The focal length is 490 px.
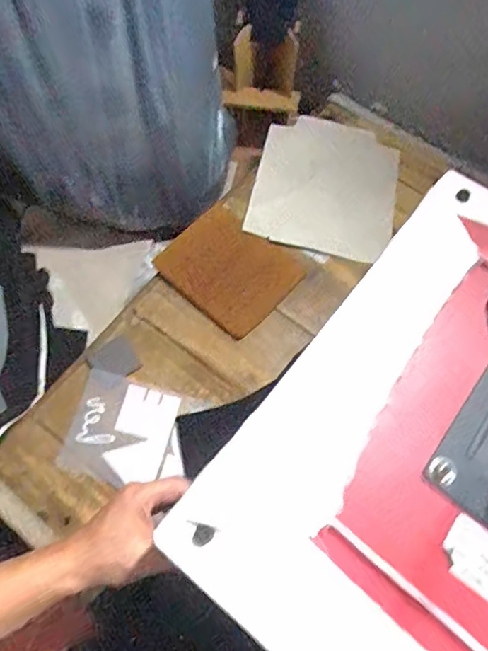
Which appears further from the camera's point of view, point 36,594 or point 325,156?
point 325,156

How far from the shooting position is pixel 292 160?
79.4 cm

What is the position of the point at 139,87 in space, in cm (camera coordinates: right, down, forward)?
(-13.1, -30.0, 61.9)

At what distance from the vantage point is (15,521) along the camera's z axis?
58.9 cm

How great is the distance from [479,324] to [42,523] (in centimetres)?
54.4

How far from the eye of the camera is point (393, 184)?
2.632ft

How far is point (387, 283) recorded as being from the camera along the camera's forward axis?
47.6cm

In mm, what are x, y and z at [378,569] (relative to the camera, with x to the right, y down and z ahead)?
(100, 182, 365)

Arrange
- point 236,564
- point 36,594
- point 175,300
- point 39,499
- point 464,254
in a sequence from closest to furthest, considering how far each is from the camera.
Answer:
point 236,564 → point 36,594 → point 464,254 → point 39,499 → point 175,300

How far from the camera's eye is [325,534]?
1.225ft

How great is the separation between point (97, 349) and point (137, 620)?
0.347 meters

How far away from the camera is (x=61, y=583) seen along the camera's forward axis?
1.386ft

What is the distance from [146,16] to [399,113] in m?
0.507

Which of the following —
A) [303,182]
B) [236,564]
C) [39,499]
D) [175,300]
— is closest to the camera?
[236,564]

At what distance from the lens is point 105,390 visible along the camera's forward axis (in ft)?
2.142

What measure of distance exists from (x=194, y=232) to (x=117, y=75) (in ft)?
0.740

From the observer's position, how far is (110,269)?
0.869 m

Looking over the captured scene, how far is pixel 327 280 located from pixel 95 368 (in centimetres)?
34.4

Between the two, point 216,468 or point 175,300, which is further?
point 175,300

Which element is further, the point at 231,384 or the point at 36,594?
the point at 231,384

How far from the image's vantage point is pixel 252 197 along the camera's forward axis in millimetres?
762

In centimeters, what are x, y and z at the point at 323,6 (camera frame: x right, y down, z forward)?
(12.3, -49.2, 75.9)

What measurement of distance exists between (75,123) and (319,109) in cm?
42.8
